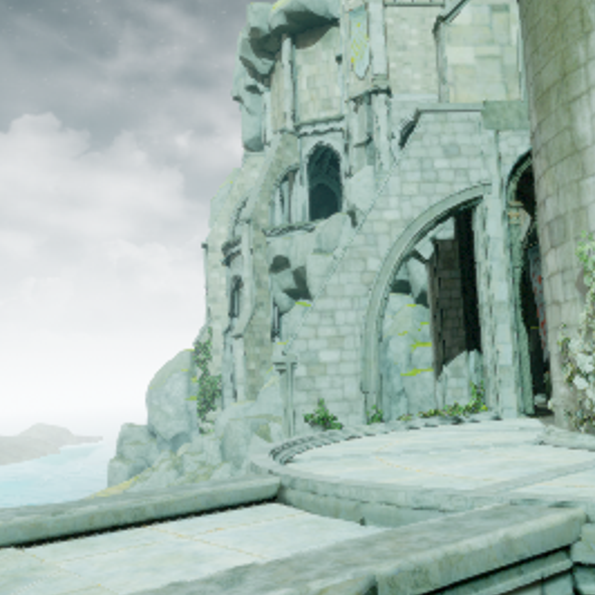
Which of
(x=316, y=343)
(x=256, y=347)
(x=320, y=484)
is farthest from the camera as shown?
(x=256, y=347)

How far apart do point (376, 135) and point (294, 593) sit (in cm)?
3554

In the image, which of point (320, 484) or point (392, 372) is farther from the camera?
point (392, 372)

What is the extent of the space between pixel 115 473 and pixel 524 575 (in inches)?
1984

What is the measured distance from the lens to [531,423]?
14171 mm

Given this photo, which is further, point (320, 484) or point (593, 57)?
point (593, 57)

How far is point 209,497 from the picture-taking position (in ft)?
22.2

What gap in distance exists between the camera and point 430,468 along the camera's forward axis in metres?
8.16

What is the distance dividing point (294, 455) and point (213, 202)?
4725 cm

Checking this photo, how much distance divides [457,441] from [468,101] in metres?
9.45

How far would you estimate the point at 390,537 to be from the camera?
158 inches

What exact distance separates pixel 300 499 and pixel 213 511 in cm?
84

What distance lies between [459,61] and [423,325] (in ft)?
56.3

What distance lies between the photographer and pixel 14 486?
6253 centimetres

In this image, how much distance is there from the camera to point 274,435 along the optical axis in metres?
30.9

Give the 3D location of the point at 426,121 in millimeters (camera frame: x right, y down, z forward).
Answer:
(3221, -4286, 17199)

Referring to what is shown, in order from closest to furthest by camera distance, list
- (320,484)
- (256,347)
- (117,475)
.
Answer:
(320,484), (256,347), (117,475)

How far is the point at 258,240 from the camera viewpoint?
135 feet

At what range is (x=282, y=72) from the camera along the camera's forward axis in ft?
152

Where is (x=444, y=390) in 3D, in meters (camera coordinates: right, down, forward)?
(4.32, 2.68, 20.22)

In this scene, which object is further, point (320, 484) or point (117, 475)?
point (117, 475)

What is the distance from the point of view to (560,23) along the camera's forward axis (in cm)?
969

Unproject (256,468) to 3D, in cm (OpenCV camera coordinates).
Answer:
(-42, 196, 834)
